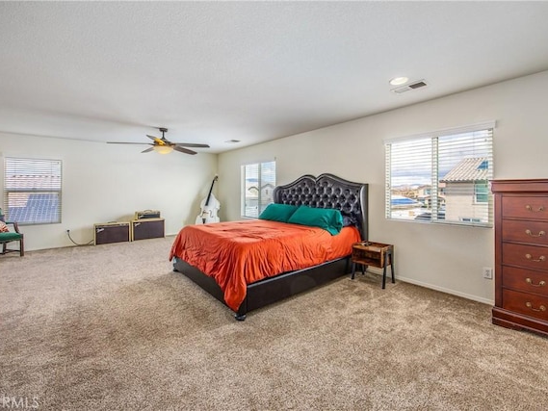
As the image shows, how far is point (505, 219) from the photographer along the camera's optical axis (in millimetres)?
2409

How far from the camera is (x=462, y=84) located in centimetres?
284

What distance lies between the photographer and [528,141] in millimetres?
2654

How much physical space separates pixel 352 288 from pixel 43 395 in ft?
9.84

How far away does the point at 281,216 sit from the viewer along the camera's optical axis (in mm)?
4621

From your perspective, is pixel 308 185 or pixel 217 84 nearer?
pixel 217 84

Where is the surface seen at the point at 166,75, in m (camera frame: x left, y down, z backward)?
(1.08, -1.30, -2.65)

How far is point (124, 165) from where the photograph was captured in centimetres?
637

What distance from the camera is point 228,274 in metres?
2.67

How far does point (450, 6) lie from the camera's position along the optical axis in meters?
1.70

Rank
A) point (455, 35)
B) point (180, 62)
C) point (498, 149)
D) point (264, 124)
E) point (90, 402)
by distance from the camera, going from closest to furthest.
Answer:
point (90, 402) → point (455, 35) → point (180, 62) → point (498, 149) → point (264, 124)

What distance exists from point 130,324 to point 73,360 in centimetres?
53

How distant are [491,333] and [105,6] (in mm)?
3878

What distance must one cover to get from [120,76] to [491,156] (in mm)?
3972

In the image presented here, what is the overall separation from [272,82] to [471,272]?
10.1ft

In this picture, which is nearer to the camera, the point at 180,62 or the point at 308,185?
the point at 180,62

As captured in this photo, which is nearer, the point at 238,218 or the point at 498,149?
the point at 498,149

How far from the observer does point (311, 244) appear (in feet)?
10.8

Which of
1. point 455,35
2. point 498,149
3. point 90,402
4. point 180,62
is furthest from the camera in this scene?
point 498,149

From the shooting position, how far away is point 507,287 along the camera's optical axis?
241cm

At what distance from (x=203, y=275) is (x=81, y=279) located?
188cm

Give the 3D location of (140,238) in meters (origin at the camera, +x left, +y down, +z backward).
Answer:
(3.19, 0.78, -6.31)

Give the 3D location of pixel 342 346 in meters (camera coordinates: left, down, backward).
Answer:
(-0.56, 1.14, -2.16)
